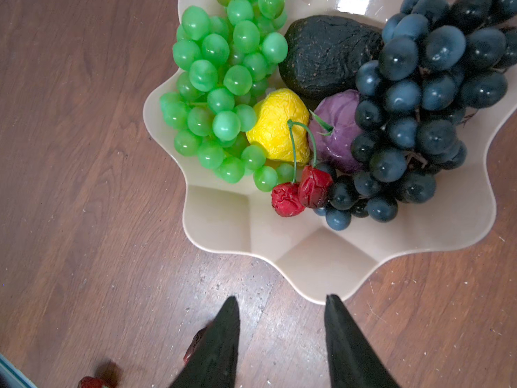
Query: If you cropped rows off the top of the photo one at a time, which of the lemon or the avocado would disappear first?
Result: The avocado
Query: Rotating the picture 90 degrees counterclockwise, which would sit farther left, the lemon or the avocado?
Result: The avocado
